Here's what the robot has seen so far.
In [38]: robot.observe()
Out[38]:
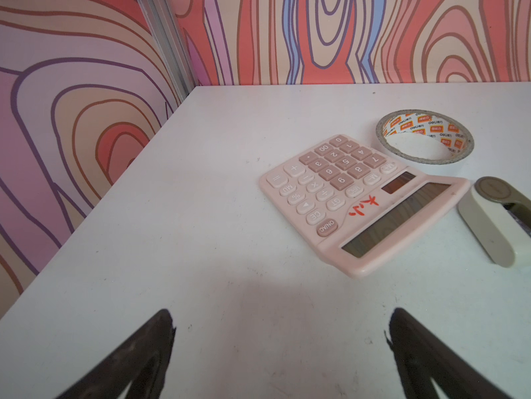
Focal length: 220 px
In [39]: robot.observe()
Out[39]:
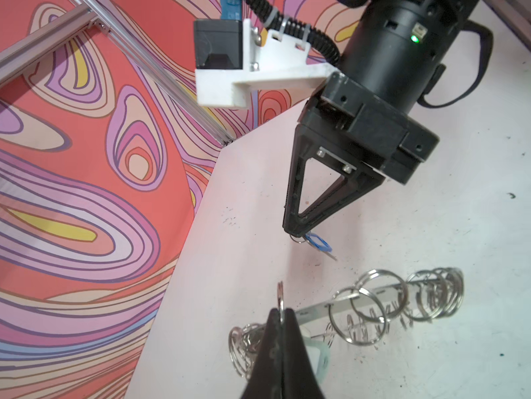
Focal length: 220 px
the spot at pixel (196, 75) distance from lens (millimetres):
142
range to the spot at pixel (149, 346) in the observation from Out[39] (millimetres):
490
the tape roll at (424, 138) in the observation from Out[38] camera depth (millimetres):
246
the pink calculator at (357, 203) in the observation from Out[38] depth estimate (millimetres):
179
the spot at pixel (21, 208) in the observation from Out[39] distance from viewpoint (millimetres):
450
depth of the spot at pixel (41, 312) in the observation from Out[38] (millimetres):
197
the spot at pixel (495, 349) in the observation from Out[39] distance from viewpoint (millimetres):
168
